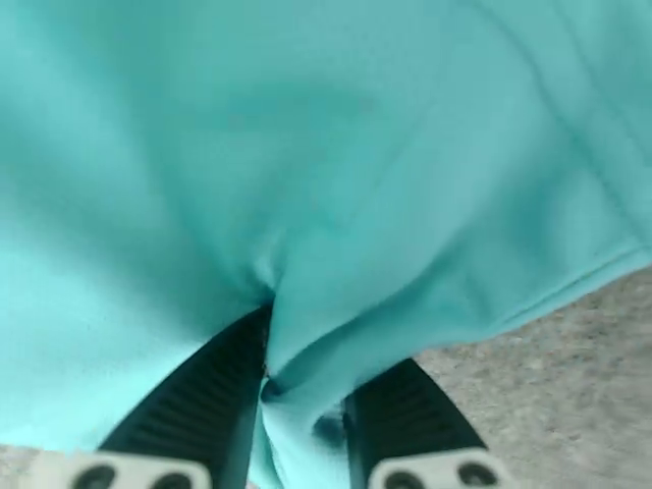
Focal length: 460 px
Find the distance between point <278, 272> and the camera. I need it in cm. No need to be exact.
The camera is 11 cm from point <278, 272>.
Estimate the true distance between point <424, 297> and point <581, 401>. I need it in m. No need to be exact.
roughly 0.08 m
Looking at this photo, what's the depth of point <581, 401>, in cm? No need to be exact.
Its depth is about 15 cm.
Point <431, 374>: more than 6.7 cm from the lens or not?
Yes.
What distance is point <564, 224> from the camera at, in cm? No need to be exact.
Its depth is about 10 cm.
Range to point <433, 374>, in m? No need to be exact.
0.14 m or so.
